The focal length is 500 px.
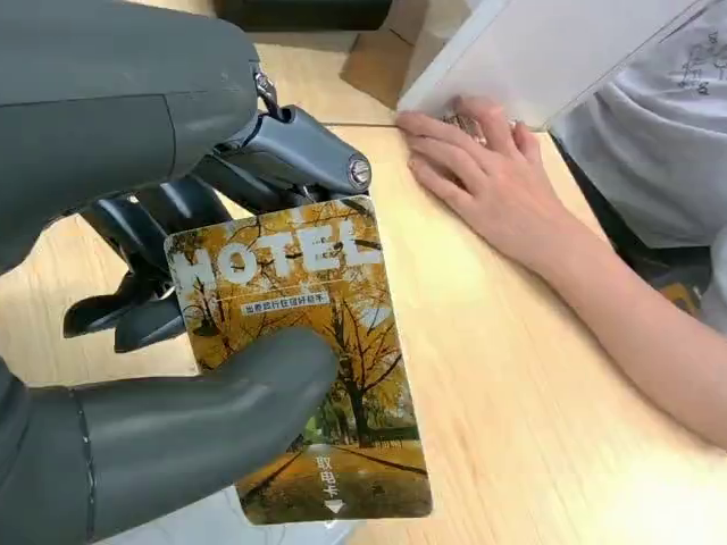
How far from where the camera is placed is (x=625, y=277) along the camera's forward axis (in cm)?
33.8

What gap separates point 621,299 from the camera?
335 mm

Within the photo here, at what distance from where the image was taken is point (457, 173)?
0.340 meters

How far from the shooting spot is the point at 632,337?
1.106 feet

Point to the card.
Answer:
[367, 354]

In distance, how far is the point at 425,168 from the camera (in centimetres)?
34.4

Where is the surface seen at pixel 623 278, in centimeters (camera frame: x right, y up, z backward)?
(16.9, -0.4, -33.7)

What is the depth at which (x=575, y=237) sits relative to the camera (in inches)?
13.31

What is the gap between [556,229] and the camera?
1.107ft

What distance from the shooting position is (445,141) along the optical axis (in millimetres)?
342
